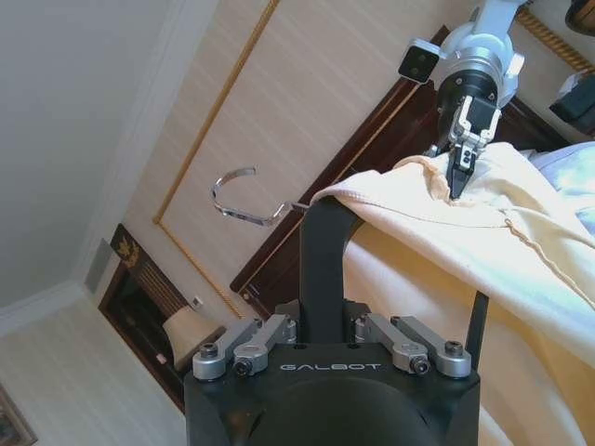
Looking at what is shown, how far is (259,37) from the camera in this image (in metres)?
1.97

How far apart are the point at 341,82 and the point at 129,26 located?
1.25 m

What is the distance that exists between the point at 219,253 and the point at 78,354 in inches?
76.15

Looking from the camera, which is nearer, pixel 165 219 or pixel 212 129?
pixel 212 129

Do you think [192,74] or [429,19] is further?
[192,74]

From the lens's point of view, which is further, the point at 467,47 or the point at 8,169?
the point at 8,169

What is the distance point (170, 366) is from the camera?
359.3cm

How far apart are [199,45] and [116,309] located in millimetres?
2749

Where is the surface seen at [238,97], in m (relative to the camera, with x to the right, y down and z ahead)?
(-0.357, -0.761, 2.138)

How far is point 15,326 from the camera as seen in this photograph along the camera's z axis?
3215mm

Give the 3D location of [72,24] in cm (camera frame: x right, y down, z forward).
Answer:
(-112.9, -100.5, 180.3)

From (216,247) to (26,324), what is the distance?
2120 mm

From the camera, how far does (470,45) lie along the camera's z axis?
44.3 cm

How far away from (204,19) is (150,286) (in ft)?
6.95

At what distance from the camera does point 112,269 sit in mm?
3369

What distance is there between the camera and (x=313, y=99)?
1.92 m

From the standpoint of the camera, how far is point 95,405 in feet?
10.40

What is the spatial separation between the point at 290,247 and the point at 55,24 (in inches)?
64.37

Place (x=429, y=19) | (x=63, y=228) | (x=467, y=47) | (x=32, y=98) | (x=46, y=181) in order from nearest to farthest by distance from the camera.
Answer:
(x=467, y=47)
(x=429, y=19)
(x=32, y=98)
(x=46, y=181)
(x=63, y=228)

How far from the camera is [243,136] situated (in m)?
2.21

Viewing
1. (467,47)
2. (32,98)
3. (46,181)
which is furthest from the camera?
(46,181)

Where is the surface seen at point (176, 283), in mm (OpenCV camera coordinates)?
(-997, 460, 2954)

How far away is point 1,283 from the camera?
2937mm
